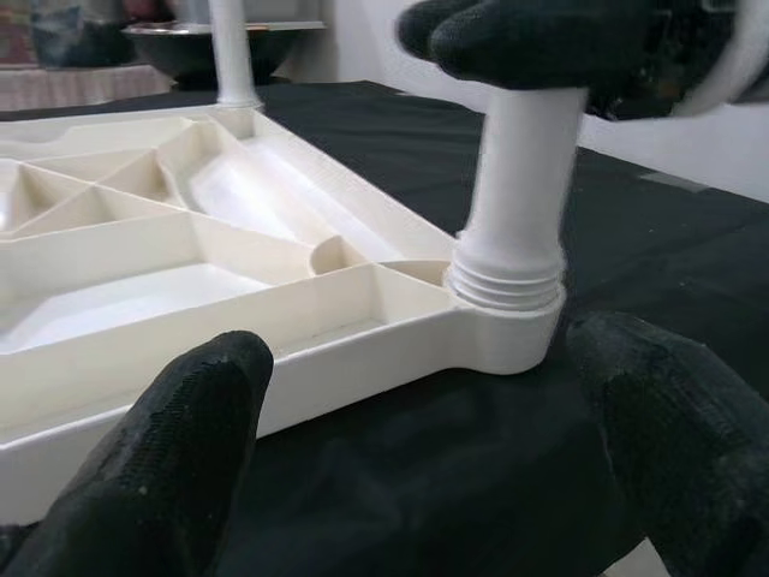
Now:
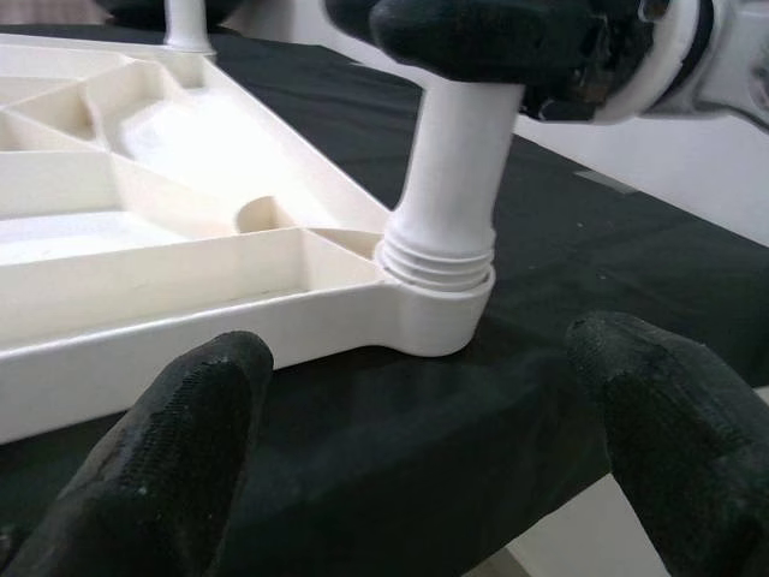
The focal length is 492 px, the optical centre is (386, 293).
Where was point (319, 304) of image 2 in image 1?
[397, 335]
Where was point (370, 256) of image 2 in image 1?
[442, 284]
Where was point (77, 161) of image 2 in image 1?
[163, 222]
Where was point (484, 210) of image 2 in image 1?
[552, 225]
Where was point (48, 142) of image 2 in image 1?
[136, 208]
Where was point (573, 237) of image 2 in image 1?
[642, 240]
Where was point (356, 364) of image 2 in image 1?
[438, 390]
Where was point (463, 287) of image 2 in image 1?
[535, 306]
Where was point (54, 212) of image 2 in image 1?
[147, 270]
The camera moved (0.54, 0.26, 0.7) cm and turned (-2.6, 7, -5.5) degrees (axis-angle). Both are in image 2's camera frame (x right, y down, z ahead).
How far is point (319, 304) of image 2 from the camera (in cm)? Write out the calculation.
Same point in image 1: (397, 335)
Lens distortion: small
Corrected for the turn = (397, 335) rotated by (2.6, -7, 5.5) degrees = (334, 311)
Disparity in x = 334 - 319 = 15 px
Pixels from centre = 334 - 386 = -52 px
Depth = (focal length · move right - pixels from centre · move ahead) / disparity = (492 · 0.54 - (-52) · 0.7) / 15 = (265.68 - (-36.4)) / 15 = 302.08 / 15 = 20.1 cm
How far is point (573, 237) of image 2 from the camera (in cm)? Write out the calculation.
Same point in image 1: (642, 240)
Lens distortion: small
Corrected for the turn = (642, 240) rotated by (2.6, -7, 5.5) degrees = (576, 242)
Disparity in y = 242 - 237 = 5 px, too small to triangulate
Depth ≈ 36.4 cm
